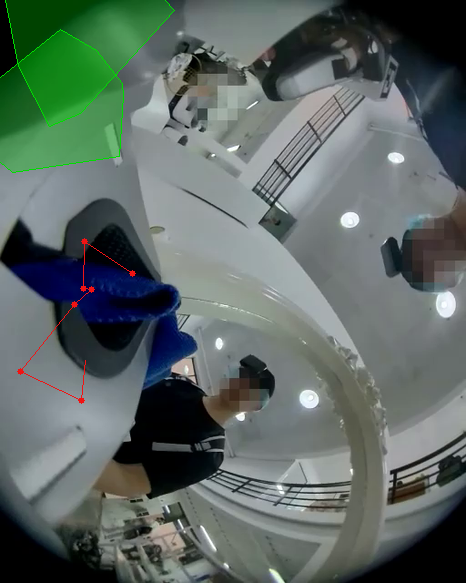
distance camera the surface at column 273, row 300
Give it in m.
0.206 meters
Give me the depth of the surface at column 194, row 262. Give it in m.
0.154 meters
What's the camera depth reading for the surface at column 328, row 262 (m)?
3.434 meters
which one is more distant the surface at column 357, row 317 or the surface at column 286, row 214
the surface at column 286, row 214
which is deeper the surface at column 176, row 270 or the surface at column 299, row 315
the surface at column 299, row 315
